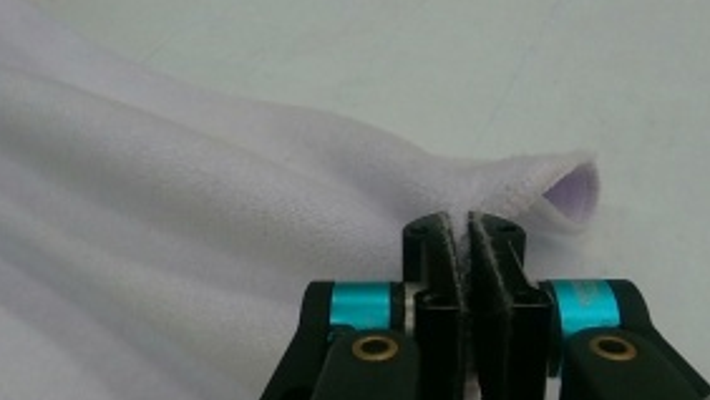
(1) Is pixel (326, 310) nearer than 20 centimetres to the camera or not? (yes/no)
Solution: Yes.
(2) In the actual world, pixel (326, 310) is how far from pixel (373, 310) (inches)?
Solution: 0.3 inches.
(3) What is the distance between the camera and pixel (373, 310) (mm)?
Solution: 81 millimetres.
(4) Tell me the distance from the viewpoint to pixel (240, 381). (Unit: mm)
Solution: 168 millimetres.
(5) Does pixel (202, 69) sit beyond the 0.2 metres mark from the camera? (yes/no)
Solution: Yes.
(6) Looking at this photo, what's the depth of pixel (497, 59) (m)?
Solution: 0.257 metres.
